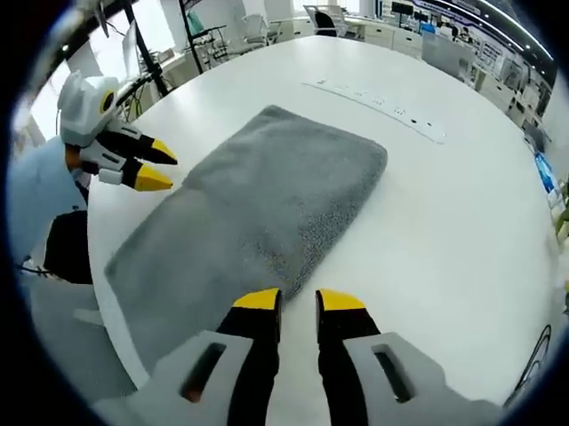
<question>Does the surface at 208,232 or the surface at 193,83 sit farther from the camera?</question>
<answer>The surface at 193,83 is further.</answer>
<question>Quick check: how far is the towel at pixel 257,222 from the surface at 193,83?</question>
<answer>My estimate is 0.593 m.</answer>
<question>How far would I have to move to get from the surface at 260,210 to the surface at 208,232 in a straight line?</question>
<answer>It's about 0.057 m.</answer>
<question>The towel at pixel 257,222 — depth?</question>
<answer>It's roughly 0.166 m from the lens.</answer>
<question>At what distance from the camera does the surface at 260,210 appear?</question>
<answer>It's roughly 0.172 m from the lens.</answer>
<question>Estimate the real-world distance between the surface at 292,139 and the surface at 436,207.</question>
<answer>0.186 m or so.</answer>
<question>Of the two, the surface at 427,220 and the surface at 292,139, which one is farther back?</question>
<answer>The surface at 292,139 is deeper.</answer>
